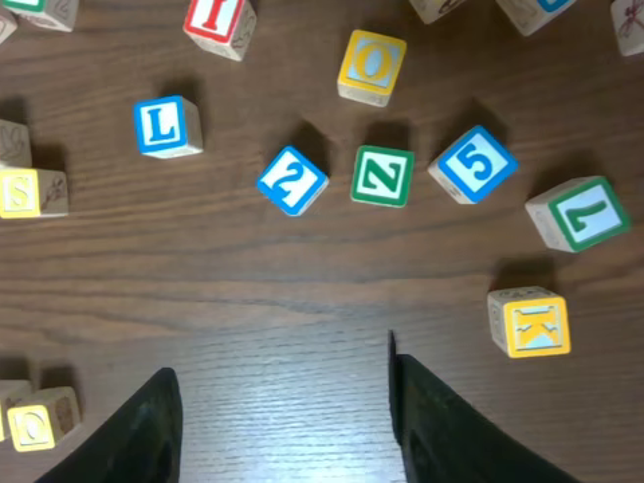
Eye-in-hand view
**Camera's-eye view: which sideways move, right or left, would carry the gripper clear of the plain yellow-faced cube at (44, 417)?
A) right
B) left**
A

**Suppose the photo fades out column by column, beginning on the right. Is the yellow block at (18, 192) gone before the middle of the picture?
A) yes
B) no**
B

**Which half of the photo could be discarded by mistake without losing the yellow block at (18, 192), left or right?
A) left
B) right**
B

